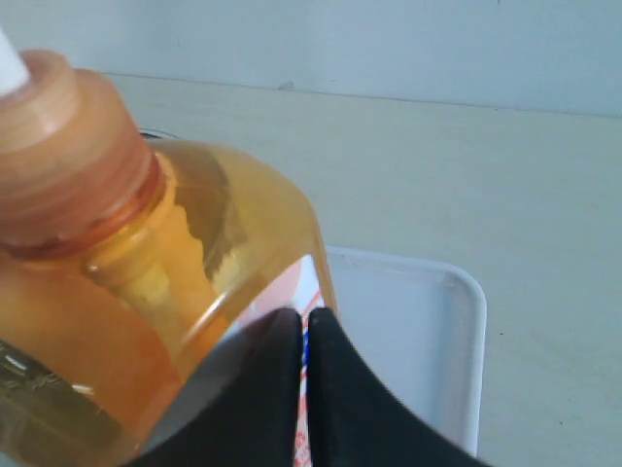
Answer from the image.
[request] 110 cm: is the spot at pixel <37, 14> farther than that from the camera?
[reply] no
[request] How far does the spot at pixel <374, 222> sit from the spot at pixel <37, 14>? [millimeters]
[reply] 522 mm
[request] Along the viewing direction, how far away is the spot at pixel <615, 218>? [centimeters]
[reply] 35.3 cm
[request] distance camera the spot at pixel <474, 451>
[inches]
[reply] 10.0 in
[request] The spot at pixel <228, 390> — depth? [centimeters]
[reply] 7.9 cm
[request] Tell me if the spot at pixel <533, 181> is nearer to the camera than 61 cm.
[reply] yes
